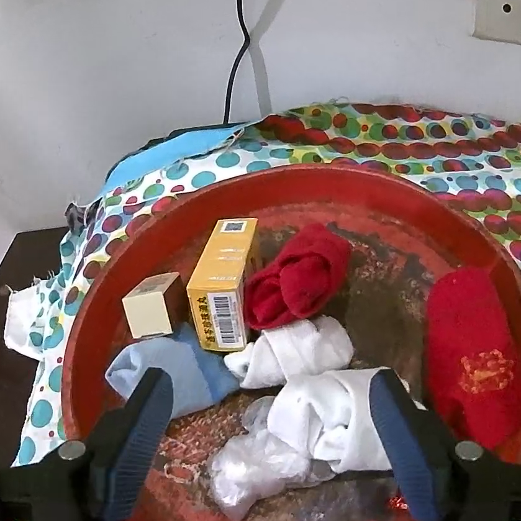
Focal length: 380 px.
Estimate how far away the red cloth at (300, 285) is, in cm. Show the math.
Actual span: about 3.8 cm
Endpoints: (274, 259), (322, 308)
Span in pixels = sqrt((322 - 274)^2 + (308 - 259)^2) = 69 px
Depth = focal length * actual span / span in pixels = 380 * 3.8 / 69 = 20.9 cm
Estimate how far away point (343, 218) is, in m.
0.336
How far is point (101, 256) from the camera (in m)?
0.329
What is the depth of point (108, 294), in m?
0.285
